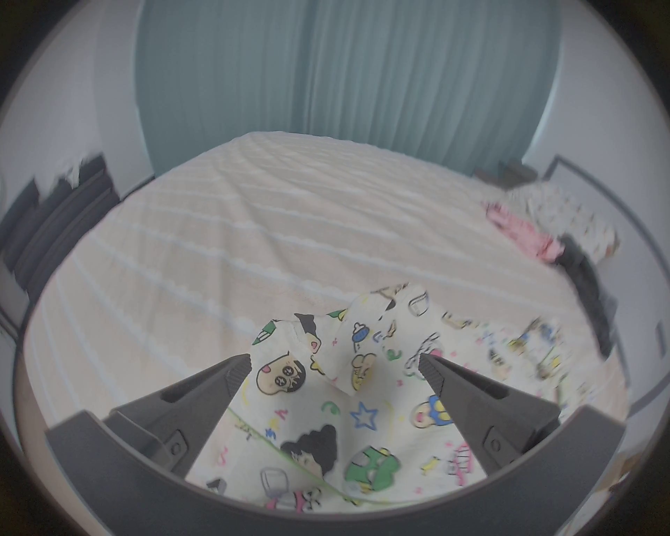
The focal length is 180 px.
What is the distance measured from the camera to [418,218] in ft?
1.275

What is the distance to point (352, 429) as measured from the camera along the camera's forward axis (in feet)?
0.398

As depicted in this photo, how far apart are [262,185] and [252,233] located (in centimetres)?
19.6

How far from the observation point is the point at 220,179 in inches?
16.42

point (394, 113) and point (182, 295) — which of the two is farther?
point (394, 113)

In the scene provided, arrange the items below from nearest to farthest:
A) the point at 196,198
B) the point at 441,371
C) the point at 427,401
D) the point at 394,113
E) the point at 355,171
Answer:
the point at 441,371 → the point at 427,401 → the point at 196,198 → the point at 355,171 → the point at 394,113

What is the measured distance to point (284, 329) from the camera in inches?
7.34

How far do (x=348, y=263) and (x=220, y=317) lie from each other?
0.610ft

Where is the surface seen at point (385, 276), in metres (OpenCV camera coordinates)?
(0.075, 0.012, 0.259)

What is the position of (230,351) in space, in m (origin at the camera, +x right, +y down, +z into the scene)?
(-0.108, 0.087, 0.163)

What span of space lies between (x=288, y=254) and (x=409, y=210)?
0.309 metres

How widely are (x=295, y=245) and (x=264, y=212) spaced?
0.379 feet

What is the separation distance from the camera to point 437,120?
0.890 meters

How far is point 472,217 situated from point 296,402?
62.4 cm

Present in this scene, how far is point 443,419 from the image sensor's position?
13.0cm

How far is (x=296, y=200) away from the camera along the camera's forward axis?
37.0 cm

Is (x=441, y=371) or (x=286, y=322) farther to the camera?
(x=286, y=322)

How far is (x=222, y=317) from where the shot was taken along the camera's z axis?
0.186 meters

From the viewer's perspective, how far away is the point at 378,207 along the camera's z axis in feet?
1.285

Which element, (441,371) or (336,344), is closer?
(441,371)

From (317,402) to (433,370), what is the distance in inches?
4.33

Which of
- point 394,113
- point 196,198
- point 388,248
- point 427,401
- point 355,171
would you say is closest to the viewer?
point 427,401

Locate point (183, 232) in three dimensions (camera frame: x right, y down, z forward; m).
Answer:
(-0.277, -0.065, 0.271)
